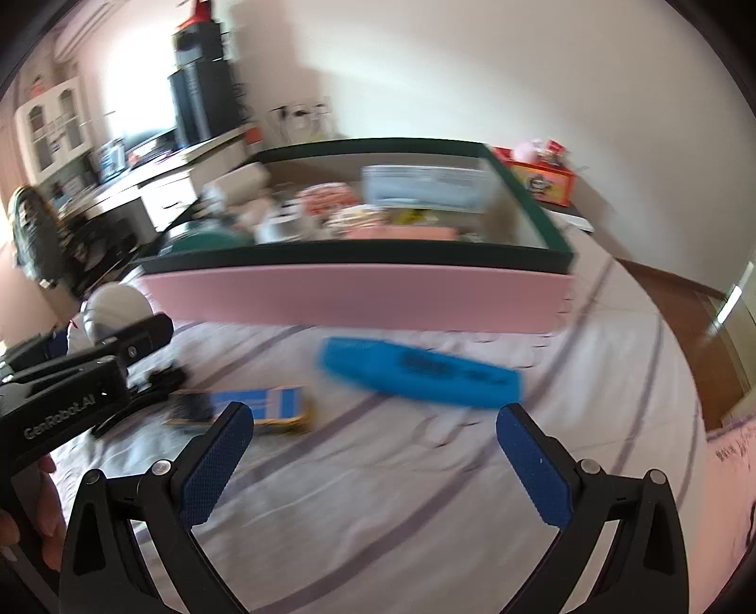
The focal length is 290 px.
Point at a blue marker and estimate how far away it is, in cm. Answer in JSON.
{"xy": [397, 370], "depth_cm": 13.5}
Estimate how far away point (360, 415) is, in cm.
13.4
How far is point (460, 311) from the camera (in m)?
0.153
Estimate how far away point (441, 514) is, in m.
0.099
